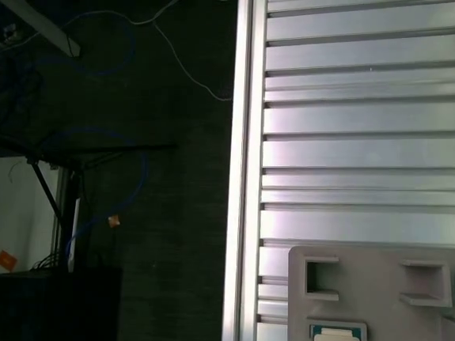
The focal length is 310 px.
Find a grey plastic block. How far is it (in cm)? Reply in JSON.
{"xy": [428, 289], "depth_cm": 30.4}
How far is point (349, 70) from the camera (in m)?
0.345
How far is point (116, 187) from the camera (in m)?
1.241
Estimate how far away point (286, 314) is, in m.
0.321
